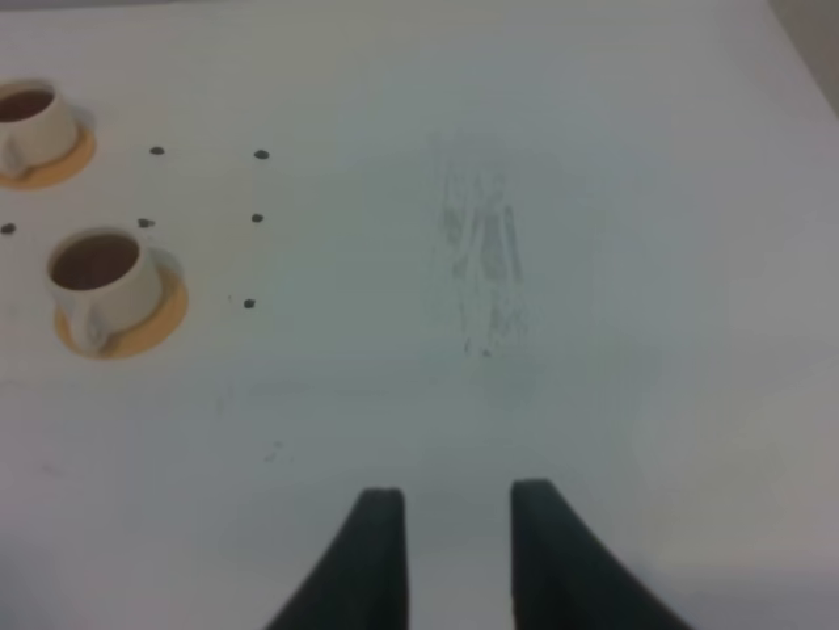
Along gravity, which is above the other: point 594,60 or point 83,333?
point 83,333
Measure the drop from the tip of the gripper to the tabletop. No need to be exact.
roughly 24 centimeters
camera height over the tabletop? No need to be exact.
roughly 35 centimeters
